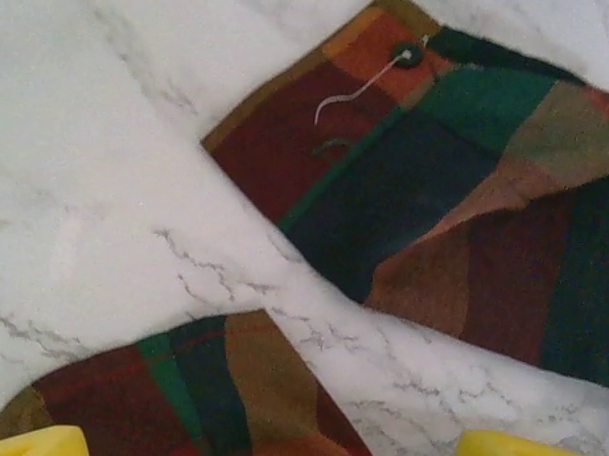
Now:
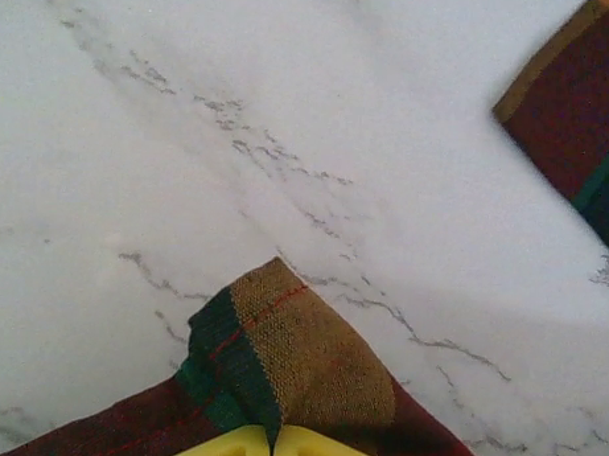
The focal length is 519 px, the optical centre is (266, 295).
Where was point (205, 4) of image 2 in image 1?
[223, 48]
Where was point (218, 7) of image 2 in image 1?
[232, 51]
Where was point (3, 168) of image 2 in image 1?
[72, 162]
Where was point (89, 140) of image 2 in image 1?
[135, 145]
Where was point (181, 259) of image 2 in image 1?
[198, 237]
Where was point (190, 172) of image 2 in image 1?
[207, 173]
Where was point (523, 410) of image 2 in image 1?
[438, 364]
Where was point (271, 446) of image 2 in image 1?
on the gripper
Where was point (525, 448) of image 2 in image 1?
[438, 392]
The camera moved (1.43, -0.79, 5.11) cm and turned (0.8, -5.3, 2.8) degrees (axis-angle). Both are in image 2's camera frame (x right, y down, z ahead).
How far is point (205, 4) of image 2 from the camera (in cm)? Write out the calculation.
Same point in image 1: (223, 48)
Lens distortion: small
Corrected for the turn = (223, 48) rotated by (-0.8, 5.3, -2.8) degrees = (260, 59)
Disparity in x = 260 - 205 = 55 px
Pixels from centre = 260 - 266 = -6 px
Depth = (focal length · move right - pixels from centre · move ahead) / disparity = (519 · 1.43 - (-6) · 5.11) / 55 = (742.17 - (-30.66)) / 55 = 772.83 / 55 = 14.1 cm
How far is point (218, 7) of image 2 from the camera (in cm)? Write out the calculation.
Same point in image 1: (232, 51)
Lens distortion: small
Corrected for the turn = (232, 51) rotated by (-0.8, 5.3, -2.8) degrees = (269, 61)
Disparity in y = 61 - 7 = 54 px
Pixels from centre = 61 - 295 = -234 px
Depth = (focal length · move down - pixels from centre · move ahead) / disparity = (519 · (-0.79) - (-234) · 5.11) / 54 = (-410.01 - (-1195.74)) / 54 = 785.73 / 54 = 14.6 cm
